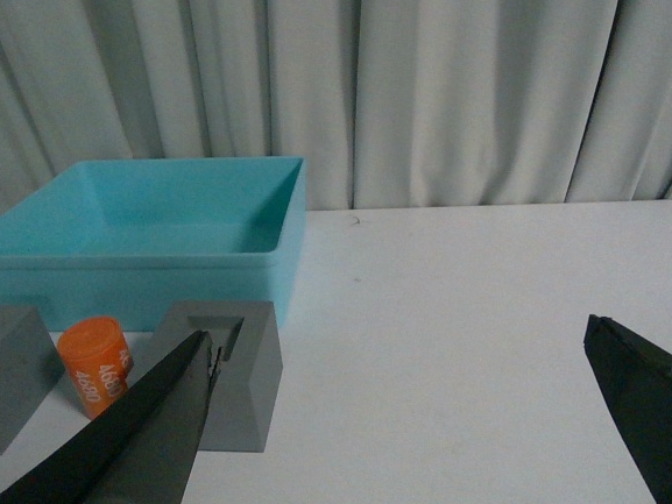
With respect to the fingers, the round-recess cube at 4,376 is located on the left.
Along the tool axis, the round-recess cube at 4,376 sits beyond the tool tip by 7.2 inches.
